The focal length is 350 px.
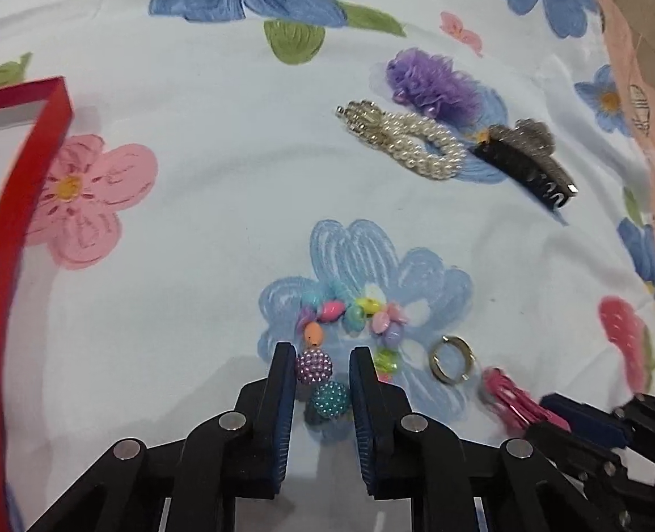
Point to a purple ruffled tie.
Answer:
(432, 88)

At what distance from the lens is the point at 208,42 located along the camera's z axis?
0.642 feet

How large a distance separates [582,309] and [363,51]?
27.1cm

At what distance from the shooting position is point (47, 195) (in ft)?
0.421

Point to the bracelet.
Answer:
(347, 329)

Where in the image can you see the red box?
(7, 212)

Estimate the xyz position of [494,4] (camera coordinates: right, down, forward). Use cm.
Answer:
(25.7, -39.9, 37.8)

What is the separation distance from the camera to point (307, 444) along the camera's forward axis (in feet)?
0.401

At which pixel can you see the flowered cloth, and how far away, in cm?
(225, 212), 15.3 cm

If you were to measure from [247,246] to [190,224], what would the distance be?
0.028m

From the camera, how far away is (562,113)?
406 mm

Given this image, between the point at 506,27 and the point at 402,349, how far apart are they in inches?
20.67

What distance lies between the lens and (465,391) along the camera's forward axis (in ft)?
0.503

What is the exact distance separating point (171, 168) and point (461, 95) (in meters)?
0.220

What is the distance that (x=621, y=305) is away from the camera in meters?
0.242

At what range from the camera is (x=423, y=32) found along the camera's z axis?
0.328m

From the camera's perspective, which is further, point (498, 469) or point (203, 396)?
point (203, 396)

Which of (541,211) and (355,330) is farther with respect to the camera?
(541,211)

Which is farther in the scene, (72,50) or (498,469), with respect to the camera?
(72,50)

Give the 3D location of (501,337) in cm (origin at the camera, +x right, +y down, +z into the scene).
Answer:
(9.5, 3.9, 17.3)

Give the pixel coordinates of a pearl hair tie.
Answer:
(421,147)

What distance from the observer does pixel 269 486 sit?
0.066 m
